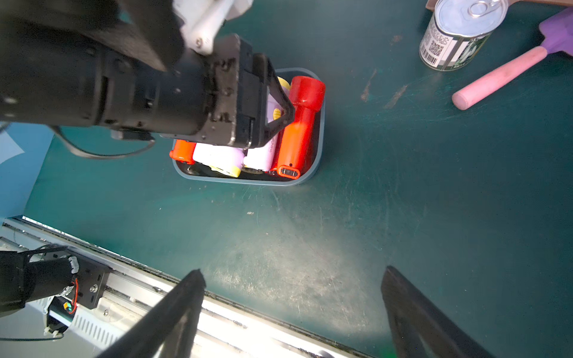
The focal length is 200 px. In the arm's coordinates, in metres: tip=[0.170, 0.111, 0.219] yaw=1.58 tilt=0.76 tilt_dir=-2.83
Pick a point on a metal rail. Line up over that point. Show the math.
Metal rail: at (217, 313)
Spot straight below the gripper: (326, 246)
Error right in the image: about -0.174 m
Error up in the image: about -0.097 m
Image right, in the arm's axes = (cos(yaw), sin(yaw)) = (cos(1.58), sin(1.58)) = (-0.009, 1.000)
Image up, in the arm's axes = (-sin(yaw), cos(yaw)) = (-1.000, -0.009)
Move = error right * image right + error up * image up = -0.174 * (-0.009, 1.000) + (-0.097) * (-1.000, -0.009) = (0.099, -0.173) m
Target = tip + move = (0.170, 0.111) + (0.099, -0.173) = (0.269, -0.062) m
Distance to move = sqrt(0.099^2 + (-0.173)^2) = 0.199 m
Lined up before the move (within 0.02 m)? 0.199 >= 0.02, so no
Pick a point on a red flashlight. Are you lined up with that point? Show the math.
Red flashlight: at (299, 130)
Spot straight below the gripper: (326, 246)
Error right in the image: about -0.022 m
Error up in the image: about 0.138 m
Image right, in the arm's axes = (cos(yaw), sin(yaw)) = (cos(1.58), sin(1.58)) = (-0.009, 1.000)
Image up, in the arm's axes = (-sin(yaw), cos(yaw)) = (-1.000, -0.009)
Move = error right * image right + error up * image up = -0.022 * (-0.009, 1.000) + 0.138 * (-1.000, -0.009) = (-0.138, -0.023) m
Target = tip + move = (0.170, 0.111) + (-0.138, -0.023) = (0.032, 0.088) m
Distance to move = sqrt((-0.138)^2 + (-0.023)^2) = 0.140 m
Lined up (within 0.02 m)? 0.140 >= 0.02, so no
